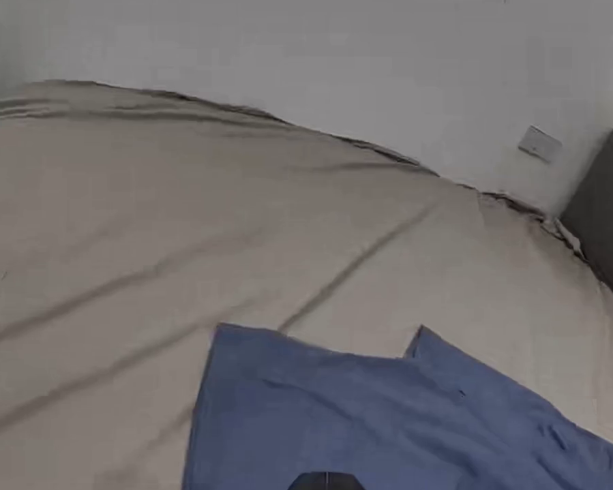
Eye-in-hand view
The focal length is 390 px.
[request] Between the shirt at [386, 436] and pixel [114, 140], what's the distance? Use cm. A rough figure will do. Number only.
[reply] 75
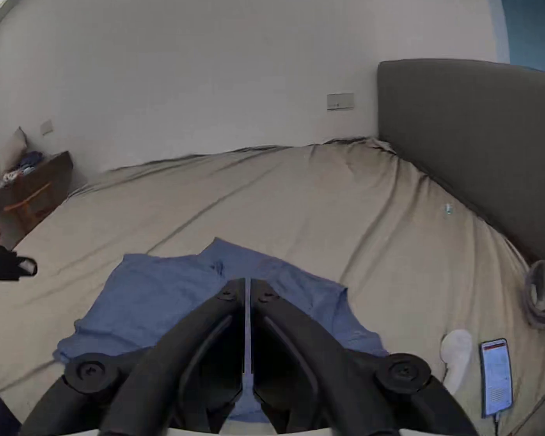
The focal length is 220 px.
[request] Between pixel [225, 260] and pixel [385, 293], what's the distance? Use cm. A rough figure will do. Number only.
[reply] 38
